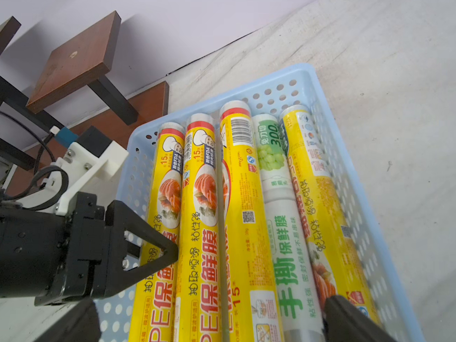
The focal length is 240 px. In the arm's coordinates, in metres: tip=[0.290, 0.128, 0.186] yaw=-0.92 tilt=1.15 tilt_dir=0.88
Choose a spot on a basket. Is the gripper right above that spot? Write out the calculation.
Basket: at (291, 86)
Where the gripper would land: (269, 332)
Offset right in the image ≈ 0.059 m
Offset up in the image ≈ 0.236 m
Image right, in the arm's axes = (cos(yaw), sin(yaw)) = (cos(-0.92), sin(-0.92)) = (0.606, -0.796)
Image up, in the arm's axes = (-sin(yaw), cos(yaw)) = (0.796, 0.606)
Move = offset right × image right + offset up × image up = 0.059 × (0.606, -0.796) + 0.236 × (0.796, 0.606) = (0.224, 0.096) m
Target = tip + move = (0.290, 0.128) + (0.224, 0.096) = (0.514, 0.224) m
Distance to move = √(0.224² + 0.096²) = 0.244 m
Lined up (within 0.02 m)? 0.244 ≥ 0.02, so no
